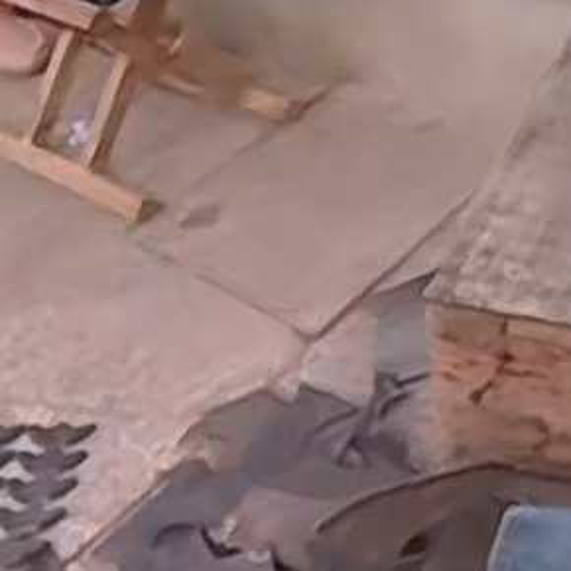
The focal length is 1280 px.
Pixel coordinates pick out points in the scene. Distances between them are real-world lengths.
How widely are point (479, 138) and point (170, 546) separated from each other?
61.4 centimetres

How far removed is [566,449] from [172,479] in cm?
36.2

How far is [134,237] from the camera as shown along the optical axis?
143.6 centimetres

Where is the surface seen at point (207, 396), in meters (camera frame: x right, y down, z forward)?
(-0.071, 0.103, 1.224)

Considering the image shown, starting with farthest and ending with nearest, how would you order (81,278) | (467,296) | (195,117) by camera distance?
(195,117) > (81,278) > (467,296)

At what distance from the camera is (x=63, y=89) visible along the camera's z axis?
5.218 ft

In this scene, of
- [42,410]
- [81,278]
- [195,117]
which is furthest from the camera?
[195,117]

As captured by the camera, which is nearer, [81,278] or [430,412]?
[430,412]

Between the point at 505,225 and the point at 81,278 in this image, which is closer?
the point at 505,225

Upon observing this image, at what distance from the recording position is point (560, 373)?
0.93m

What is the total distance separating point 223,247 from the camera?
1389mm

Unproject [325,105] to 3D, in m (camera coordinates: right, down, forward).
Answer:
(0.051, -0.229, 1.624)

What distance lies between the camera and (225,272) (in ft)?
4.46

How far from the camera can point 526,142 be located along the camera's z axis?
3.417 feet

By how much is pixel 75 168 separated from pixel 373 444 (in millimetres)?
542

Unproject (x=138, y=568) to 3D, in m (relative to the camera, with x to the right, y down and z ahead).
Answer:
(-0.118, 0.229, 1.086)

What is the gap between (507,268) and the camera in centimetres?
93.6

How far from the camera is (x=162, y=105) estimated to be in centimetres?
156.8

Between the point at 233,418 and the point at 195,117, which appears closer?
the point at 233,418

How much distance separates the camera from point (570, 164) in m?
1.01

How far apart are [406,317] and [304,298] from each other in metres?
0.12

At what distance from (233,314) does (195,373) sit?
80 millimetres

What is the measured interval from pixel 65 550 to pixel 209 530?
126 mm
